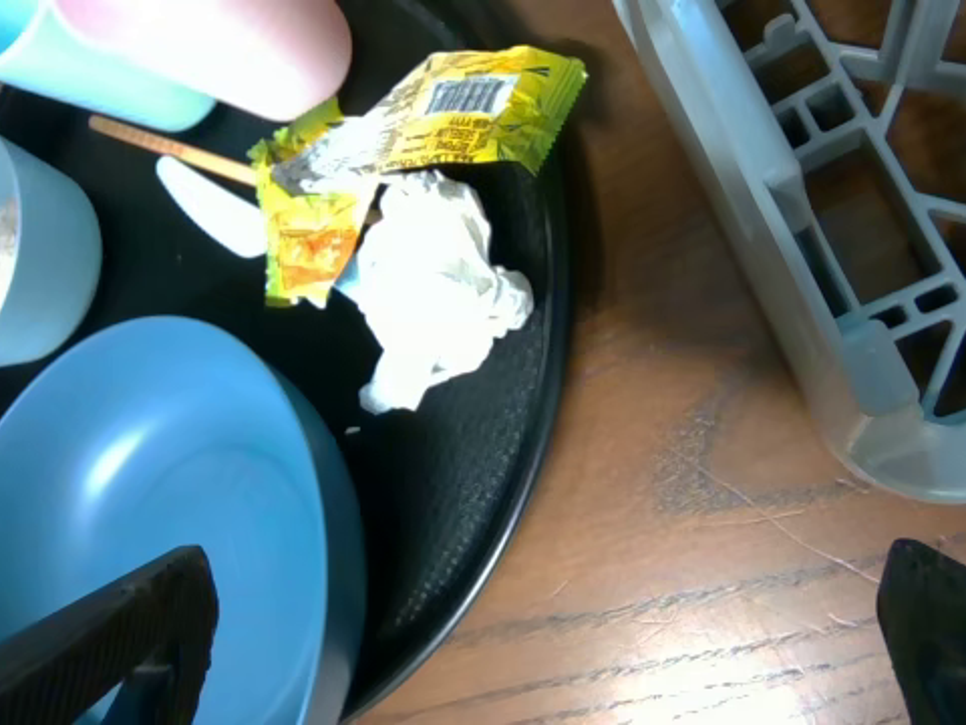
Is the strip of image to the left of the light-blue cup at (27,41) wider than the strip to its right?
no
From the wrist camera's view, which side of the light-blue cup faces toward the gripper: right or left?
right
